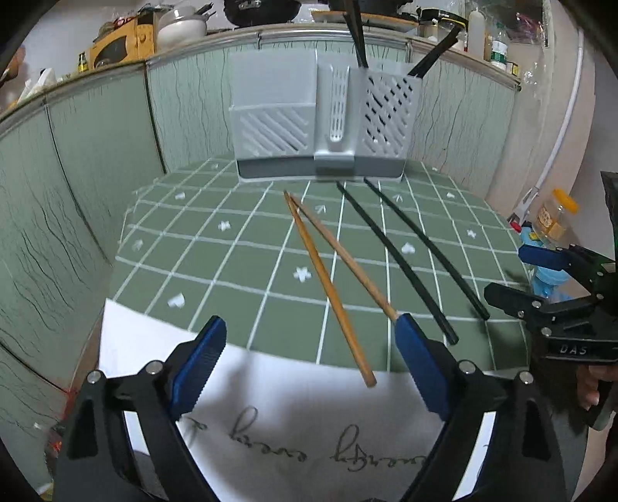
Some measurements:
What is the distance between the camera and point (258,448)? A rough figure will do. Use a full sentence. The estimated depth of point (258,448) from the camera is 4 in.
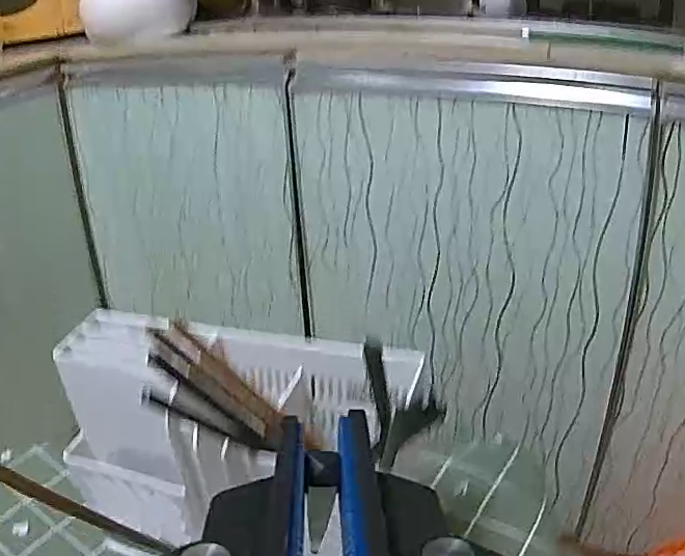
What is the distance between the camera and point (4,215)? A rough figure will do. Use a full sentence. The estimated depth of point (4,215) from the camera is 37 in.
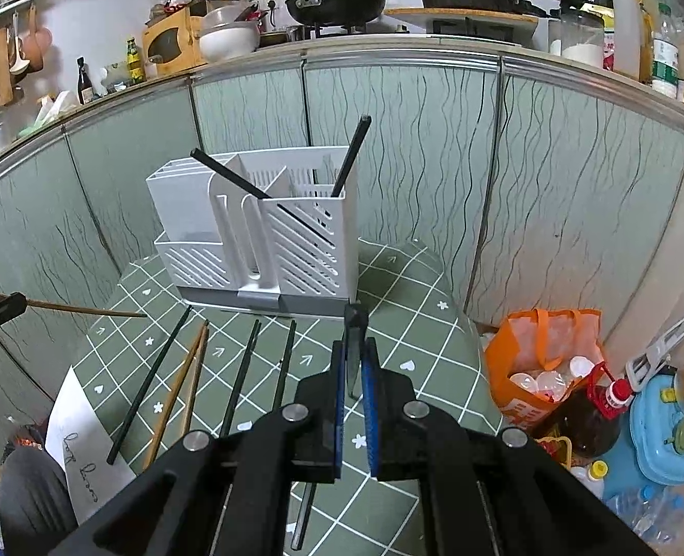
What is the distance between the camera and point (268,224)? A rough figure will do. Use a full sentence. The estimated depth of point (268,224) from the camera is 12 in.
